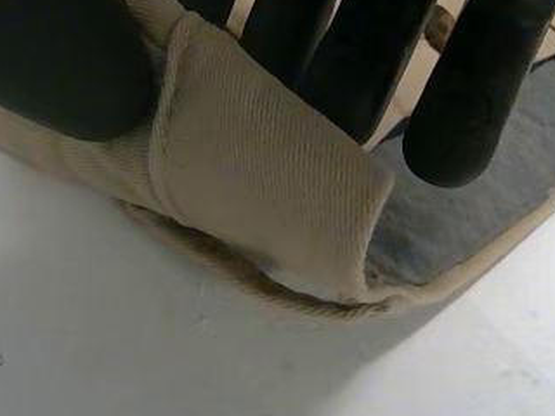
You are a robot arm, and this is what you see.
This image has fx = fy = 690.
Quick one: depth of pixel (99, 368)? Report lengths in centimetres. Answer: 11.8 cm
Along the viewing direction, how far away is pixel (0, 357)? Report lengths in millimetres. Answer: 112 mm
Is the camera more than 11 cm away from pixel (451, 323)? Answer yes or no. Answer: yes
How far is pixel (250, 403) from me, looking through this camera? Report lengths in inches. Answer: 5.0 in
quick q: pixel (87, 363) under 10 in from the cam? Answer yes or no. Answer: yes
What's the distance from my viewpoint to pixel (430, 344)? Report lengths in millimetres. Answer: 156 mm
